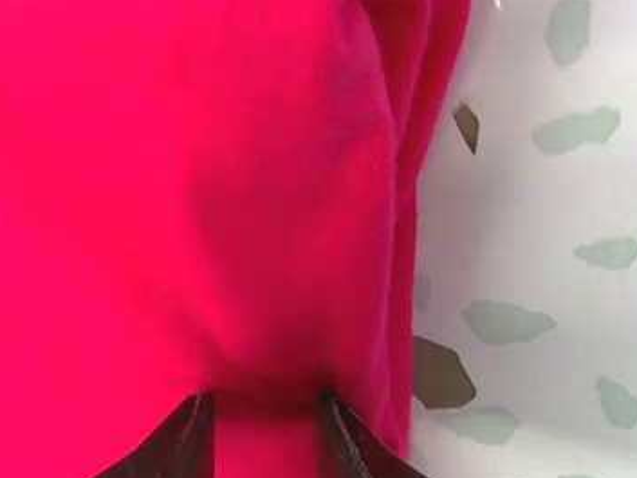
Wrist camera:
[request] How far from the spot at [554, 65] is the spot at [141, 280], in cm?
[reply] 9 cm
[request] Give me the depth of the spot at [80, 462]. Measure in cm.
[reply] 17 cm
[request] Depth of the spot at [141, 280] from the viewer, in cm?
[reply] 14 cm
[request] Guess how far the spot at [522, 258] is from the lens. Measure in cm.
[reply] 14 cm
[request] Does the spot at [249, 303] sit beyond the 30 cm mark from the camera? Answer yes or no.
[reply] no
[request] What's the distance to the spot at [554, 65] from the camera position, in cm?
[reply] 13 cm
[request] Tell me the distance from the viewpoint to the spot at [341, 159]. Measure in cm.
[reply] 12 cm
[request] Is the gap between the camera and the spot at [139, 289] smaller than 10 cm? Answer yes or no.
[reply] no
